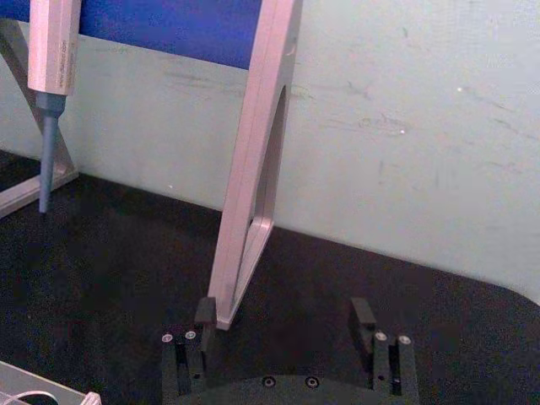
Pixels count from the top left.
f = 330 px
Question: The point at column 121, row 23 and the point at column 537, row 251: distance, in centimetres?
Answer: 47.6 cm

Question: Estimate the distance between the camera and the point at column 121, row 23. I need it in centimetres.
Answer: 24.1 cm

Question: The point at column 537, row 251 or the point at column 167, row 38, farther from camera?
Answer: The point at column 537, row 251

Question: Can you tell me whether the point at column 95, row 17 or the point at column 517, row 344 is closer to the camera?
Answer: The point at column 95, row 17

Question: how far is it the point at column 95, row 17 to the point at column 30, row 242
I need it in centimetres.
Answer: 23.6 cm

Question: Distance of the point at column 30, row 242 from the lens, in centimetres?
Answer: 34.1 cm

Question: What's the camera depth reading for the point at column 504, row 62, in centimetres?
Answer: 30.1 cm

